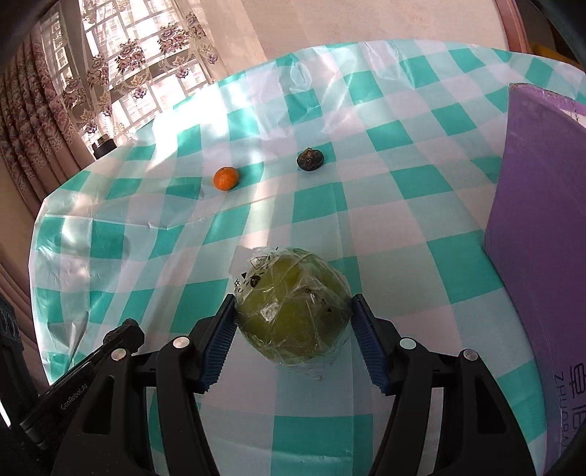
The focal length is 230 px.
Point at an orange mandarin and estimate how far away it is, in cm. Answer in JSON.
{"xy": [226, 178], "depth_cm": 31.8}
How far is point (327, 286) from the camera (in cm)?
10.0
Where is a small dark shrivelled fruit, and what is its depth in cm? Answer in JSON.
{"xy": [310, 159], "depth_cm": 27.7}
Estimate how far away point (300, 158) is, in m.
0.28
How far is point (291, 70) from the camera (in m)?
0.29
